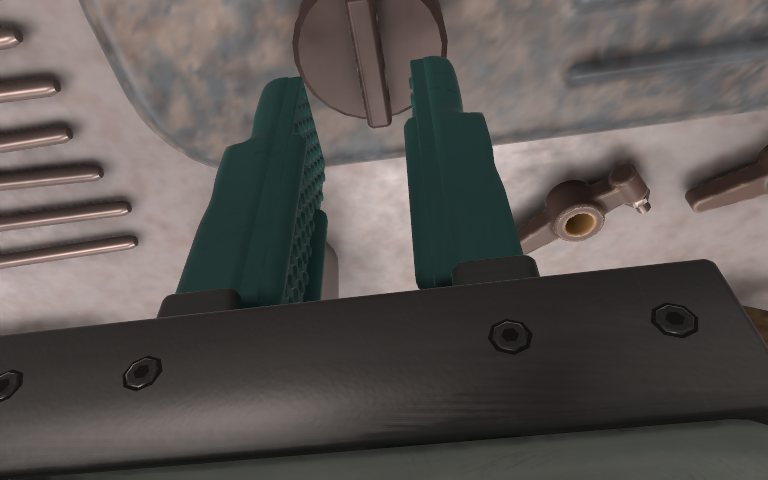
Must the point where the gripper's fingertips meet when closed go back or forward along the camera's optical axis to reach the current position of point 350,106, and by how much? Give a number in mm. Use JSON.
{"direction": "forward", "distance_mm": 34}

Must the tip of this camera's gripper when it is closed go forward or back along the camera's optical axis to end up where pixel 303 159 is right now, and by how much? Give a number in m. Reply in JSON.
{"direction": "back", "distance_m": 0.032}

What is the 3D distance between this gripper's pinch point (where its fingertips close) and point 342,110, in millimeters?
37

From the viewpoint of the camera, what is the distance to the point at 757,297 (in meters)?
0.394

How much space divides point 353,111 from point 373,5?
39 millimetres

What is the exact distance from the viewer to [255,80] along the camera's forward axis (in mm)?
199

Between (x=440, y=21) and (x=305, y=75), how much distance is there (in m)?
0.045

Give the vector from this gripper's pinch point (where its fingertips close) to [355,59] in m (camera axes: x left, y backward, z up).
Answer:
(0.003, -0.014, 0.019)

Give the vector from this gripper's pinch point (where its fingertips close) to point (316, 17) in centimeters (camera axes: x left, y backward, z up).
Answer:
(1.5, -1.4, 3.2)

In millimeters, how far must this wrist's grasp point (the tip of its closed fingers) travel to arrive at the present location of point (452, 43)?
60

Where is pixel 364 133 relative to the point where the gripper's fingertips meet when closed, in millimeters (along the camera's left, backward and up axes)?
(2, -65, 7)

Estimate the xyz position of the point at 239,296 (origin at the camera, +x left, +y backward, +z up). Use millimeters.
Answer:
(23, -87, -9)

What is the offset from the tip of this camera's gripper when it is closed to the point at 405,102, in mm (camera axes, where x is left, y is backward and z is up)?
(-12, -33, 11)

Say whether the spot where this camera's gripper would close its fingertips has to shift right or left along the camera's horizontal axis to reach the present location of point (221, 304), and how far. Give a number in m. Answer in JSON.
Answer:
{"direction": "left", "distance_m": 0.019}

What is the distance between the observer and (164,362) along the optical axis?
67 mm

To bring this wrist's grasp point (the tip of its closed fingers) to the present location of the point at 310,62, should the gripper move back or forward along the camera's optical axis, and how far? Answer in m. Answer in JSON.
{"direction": "forward", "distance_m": 0.023}

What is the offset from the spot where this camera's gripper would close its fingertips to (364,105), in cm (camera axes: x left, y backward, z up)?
(0.1, -2.3, 0.8)

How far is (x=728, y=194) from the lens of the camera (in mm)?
307

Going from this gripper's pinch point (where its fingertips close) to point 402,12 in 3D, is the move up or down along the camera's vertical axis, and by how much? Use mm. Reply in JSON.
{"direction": "up", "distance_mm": 33}

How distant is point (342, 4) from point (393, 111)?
38 millimetres
